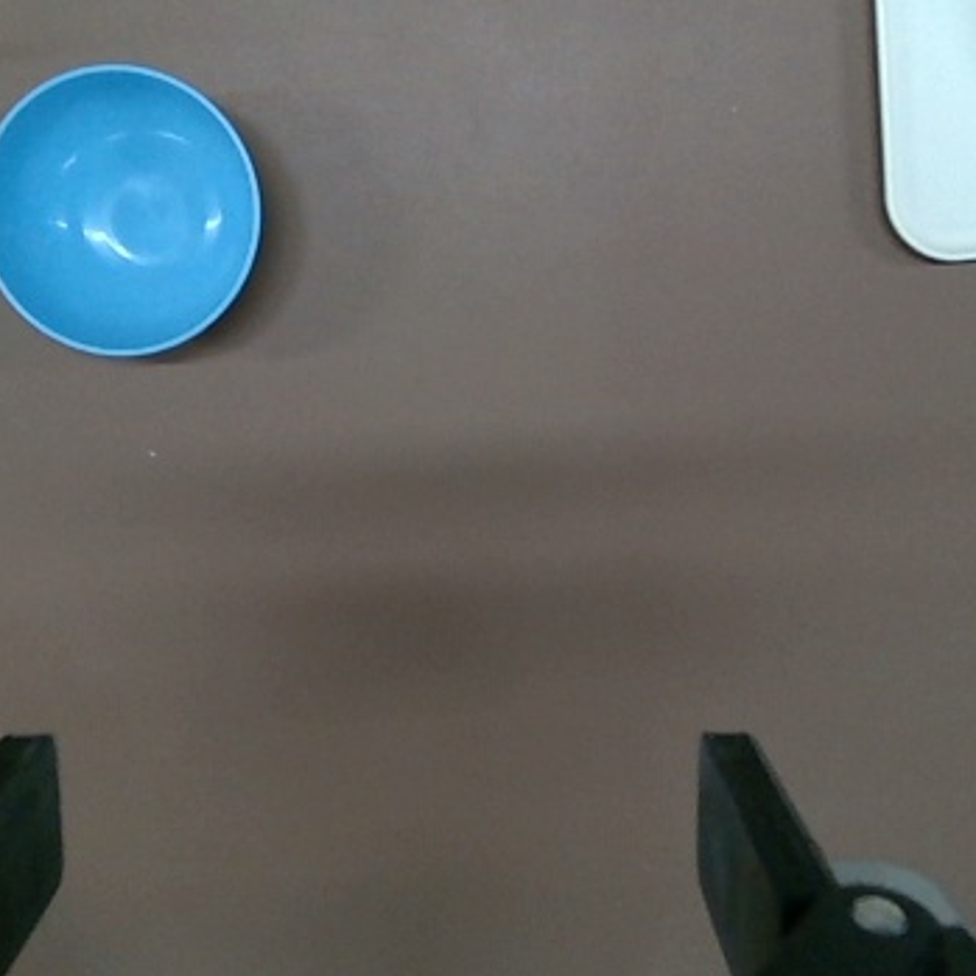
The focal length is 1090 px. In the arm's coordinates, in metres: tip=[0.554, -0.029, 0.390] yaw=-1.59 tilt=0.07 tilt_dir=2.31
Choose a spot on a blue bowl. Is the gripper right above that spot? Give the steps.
Blue bowl: at (116, 183)
Where the gripper would land: (469, 365)
Gap right in the image ≈ -0.173 m
Gap up in the image ≈ 0.095 m
Image right, in the arm's axes = (cos(yaw), sin(yaw)) = (cos(-1.59), sin(-1.59)) = (-0.019, -1.000)
Image up, in the arm's axes = (-sin(yaw), cos(yaw)) = (1.000, -0.019)
Move = gap right · image right + gap up · image up = -0.173 · (-0.019, -1.000) + 0.095 · (1.000, -0.019) = (0.098, 0.171) m
New position = tip + move = (0.554, -0.029) + (0.098, 0.171) = (0.652, 0.142) m
Distance to move = √(0.098² + 0.171²) = 0.197 m
Lined up (within 0.02 m)? 0.197 ≥ 0.02, so no
